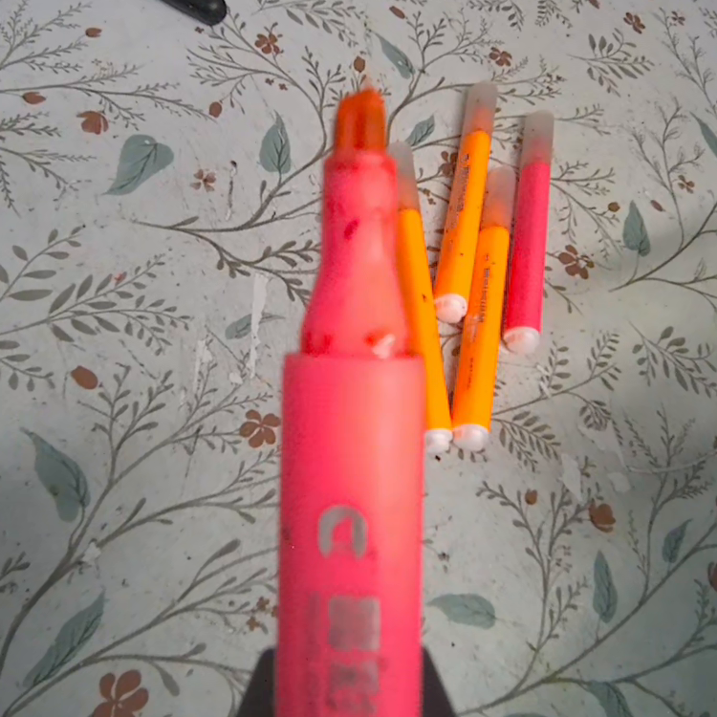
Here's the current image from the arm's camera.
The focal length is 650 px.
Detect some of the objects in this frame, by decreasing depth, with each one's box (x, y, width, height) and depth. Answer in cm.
- orange marker: [433, 82, 64, 242], 27.4 cm
- orange marker: [452, 168, 63, 283], 26.6 cm

